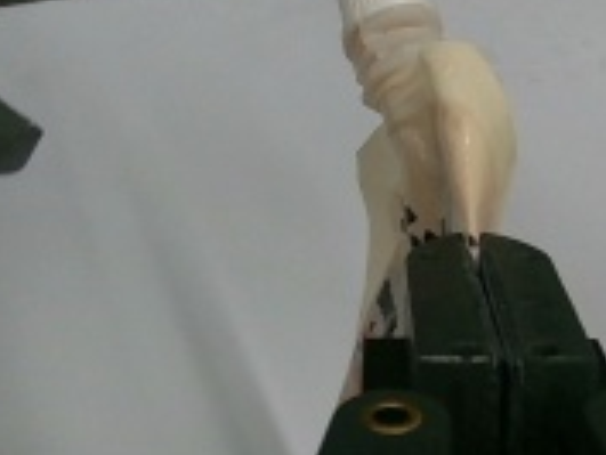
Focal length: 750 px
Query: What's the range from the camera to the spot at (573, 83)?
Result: The depth is 38.9 centimeters.
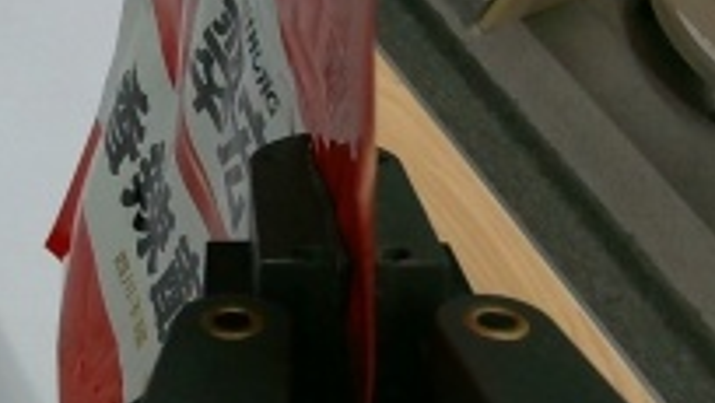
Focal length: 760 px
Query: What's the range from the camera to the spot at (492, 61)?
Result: The depth is 161.4 centimeters.
